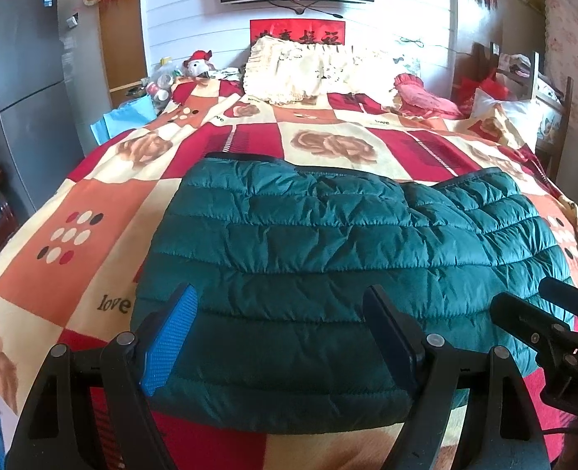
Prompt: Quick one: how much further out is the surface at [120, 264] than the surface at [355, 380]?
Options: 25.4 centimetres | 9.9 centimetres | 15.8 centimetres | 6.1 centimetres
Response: 15.8 centimetres

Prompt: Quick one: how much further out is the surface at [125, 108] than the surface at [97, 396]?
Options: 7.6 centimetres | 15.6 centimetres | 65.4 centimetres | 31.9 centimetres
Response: 65.4 centimetres

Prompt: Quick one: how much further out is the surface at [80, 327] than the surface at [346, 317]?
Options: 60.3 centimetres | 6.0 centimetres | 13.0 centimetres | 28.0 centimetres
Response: 6.0 centimetres

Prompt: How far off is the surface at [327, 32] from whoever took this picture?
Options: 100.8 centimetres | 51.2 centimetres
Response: 100.8 centimetres

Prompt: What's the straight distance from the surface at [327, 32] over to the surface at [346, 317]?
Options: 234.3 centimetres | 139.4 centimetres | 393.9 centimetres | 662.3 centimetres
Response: 139.4 centimetres

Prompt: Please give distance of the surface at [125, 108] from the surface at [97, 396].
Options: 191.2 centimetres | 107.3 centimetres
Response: 107.3 centimetres

